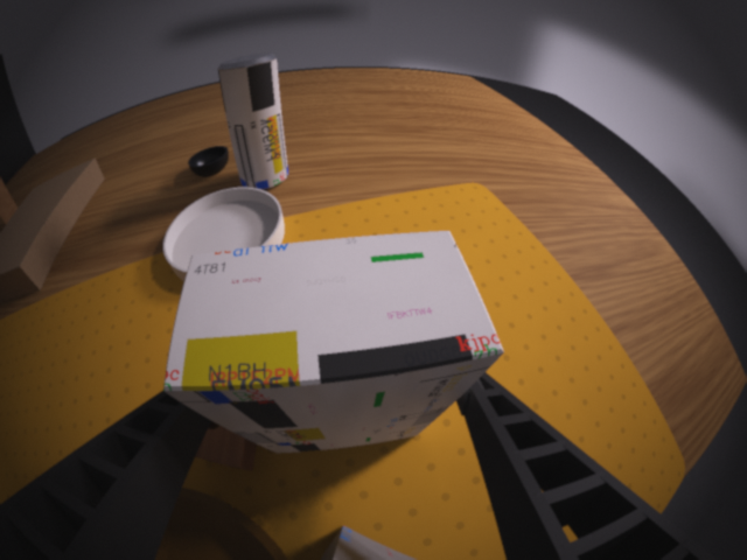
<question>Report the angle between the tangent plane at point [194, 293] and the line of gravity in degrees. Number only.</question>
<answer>90</answer>
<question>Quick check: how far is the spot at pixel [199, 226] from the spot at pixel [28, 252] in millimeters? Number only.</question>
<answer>226</answer>
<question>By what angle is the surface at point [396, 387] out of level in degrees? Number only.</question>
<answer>90</answer>
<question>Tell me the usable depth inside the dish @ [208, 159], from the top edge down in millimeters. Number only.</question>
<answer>16</answer>
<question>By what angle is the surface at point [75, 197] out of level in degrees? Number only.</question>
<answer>90</answer>
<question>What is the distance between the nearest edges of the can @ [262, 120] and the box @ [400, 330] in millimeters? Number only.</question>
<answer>199</answer>
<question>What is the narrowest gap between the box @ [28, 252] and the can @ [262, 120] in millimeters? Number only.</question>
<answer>259</answer>
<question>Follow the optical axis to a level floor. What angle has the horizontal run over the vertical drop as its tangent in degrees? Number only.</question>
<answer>39</answer>
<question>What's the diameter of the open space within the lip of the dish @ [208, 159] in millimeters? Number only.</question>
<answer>46</answer>
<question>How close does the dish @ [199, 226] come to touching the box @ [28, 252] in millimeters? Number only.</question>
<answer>198</answer>
